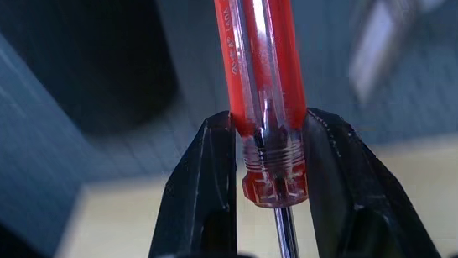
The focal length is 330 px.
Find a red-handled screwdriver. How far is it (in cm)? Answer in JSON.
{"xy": [257, 56], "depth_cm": 9.9}
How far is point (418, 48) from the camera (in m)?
0.242
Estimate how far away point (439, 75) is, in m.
0.259
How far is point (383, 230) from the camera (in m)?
0.061
